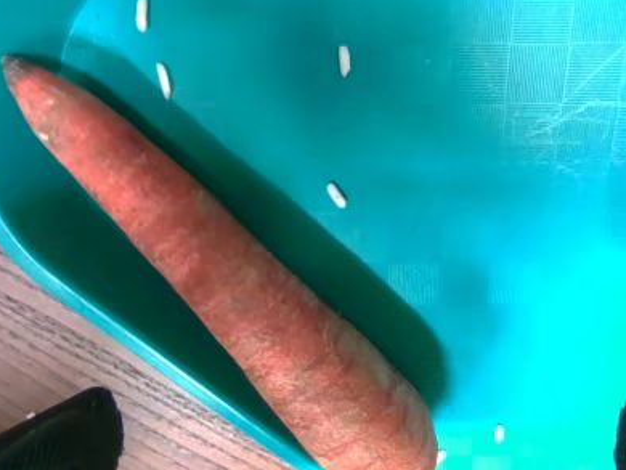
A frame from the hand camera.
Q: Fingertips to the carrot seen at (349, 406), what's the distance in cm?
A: 2.3 centimetres
